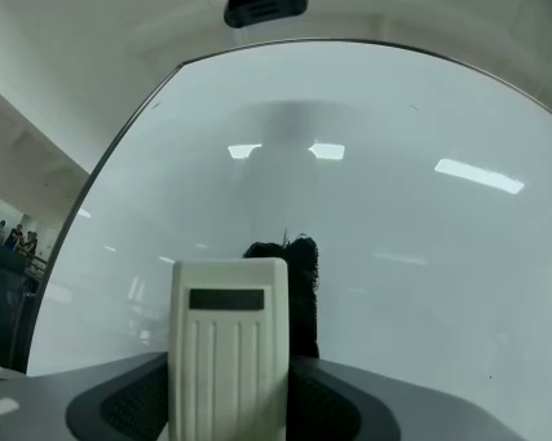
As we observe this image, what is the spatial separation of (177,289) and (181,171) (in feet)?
0.498

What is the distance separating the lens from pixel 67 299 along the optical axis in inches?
4.81

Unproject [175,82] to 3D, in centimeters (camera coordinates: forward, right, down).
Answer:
(34.9, -19.3, -30.6)

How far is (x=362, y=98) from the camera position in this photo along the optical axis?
0.217 meters

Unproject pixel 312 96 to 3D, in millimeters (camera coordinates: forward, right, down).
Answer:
(228, 48, -149)

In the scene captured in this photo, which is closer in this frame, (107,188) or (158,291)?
(158,291)

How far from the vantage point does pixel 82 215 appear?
0.600ft

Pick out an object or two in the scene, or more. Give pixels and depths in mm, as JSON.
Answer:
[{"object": "eraser", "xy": [229, 371], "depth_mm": 59}]

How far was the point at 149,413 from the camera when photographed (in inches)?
1.61

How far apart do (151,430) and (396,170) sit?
0.227m

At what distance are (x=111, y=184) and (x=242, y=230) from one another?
20.4 cm

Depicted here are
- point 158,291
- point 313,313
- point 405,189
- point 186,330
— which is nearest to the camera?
point 186,330

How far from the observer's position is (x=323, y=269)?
12.2 cm

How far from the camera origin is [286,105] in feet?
0.731

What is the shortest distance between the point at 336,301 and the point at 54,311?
0.289 m

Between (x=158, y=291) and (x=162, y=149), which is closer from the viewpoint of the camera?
(x=158, y=291)

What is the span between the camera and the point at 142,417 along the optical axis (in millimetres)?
37

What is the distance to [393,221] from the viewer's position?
0.443 ft
